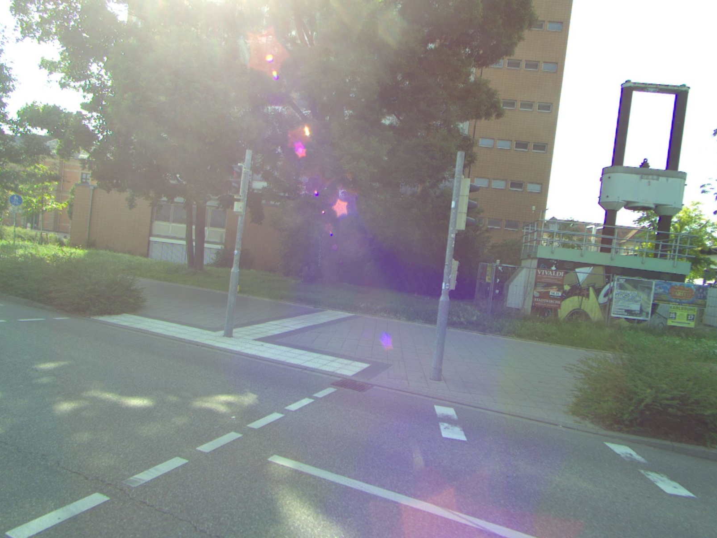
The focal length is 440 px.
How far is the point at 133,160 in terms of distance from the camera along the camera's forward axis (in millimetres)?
20051

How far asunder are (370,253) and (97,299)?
50.0 feet

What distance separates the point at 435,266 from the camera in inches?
874

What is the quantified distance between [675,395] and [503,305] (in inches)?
471

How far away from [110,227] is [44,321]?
27.5 m

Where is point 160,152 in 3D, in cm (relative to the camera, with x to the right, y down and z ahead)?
(-734, -413, 1622)

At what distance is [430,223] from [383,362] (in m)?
9.93

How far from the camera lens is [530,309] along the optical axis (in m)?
15.5

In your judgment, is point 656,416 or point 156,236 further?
point 156,236

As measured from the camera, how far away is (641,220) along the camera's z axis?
40385mm

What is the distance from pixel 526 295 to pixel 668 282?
418 centimetres

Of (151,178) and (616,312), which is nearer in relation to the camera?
(616,312)

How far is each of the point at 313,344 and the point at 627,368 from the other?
5175mm

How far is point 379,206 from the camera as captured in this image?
16.4m

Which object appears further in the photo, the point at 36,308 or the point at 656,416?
the point at 36,308

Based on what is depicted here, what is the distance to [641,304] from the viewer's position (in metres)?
13.9

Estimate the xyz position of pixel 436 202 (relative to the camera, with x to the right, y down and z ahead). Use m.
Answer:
(2.93, -2.42, 16.95)

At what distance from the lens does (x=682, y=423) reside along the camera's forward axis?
5.46 m

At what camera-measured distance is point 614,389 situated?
5.67 meters

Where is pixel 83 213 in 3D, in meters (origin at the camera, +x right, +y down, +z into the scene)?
(-20.46, -3.96, 32.38)

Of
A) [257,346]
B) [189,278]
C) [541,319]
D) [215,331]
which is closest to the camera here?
[257,346]

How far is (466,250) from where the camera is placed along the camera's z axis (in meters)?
23.2

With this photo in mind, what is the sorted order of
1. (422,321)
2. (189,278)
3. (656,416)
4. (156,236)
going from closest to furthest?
(656,416) → (422,321) → (189,278) → (156,236)
